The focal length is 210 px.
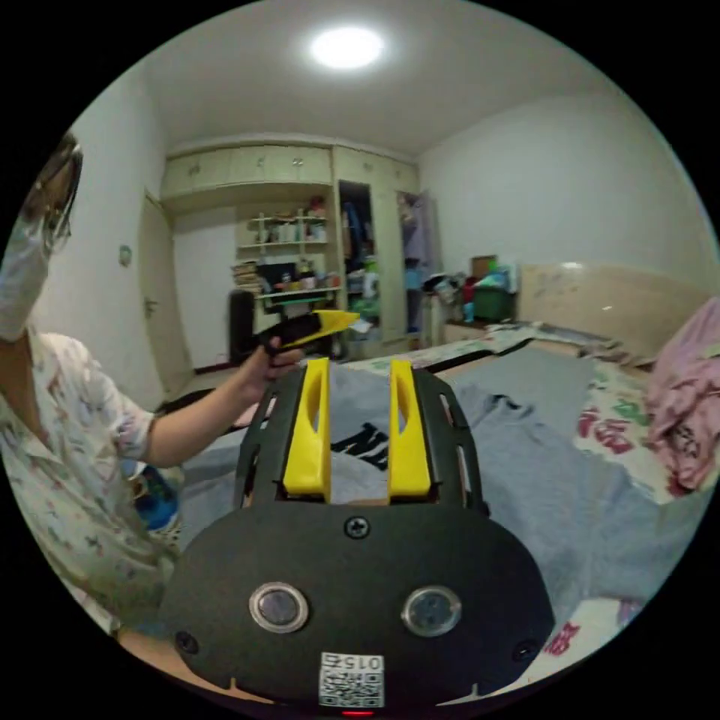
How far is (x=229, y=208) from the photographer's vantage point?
296.1cm

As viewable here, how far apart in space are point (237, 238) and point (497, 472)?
15.274 feet

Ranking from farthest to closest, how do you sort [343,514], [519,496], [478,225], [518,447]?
[478,225], [518,447], [519,496], [343,514]

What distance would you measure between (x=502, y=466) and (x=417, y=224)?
4593 millimetres

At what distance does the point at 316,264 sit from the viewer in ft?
12.669

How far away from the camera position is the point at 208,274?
3.223 metres

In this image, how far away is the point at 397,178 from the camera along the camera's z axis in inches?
121.27

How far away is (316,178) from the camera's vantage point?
277.9cm

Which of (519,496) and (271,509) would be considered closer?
(271,509)

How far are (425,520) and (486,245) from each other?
3.764 meters

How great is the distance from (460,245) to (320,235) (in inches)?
101.80

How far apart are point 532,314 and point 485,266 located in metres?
1.015

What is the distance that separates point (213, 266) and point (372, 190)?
10.657 ft

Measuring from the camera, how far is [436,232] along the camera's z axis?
337.4 centimetres

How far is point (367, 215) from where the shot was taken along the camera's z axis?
331.4 centimetres

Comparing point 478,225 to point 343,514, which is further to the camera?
point 478,225

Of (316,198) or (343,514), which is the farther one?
(316,198)

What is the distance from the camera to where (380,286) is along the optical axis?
3.610m

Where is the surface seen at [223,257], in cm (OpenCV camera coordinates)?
(-251.7, -203.1, 324.1)

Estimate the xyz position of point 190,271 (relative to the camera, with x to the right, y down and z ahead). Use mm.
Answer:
(-3172, -1797, 3074)

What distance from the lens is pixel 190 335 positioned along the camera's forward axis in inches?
135.13

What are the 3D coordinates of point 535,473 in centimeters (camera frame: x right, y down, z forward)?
(40.9, 24.7, 34.7)

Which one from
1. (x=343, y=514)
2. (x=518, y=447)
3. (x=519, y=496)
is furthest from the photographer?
(x=518, y=447)
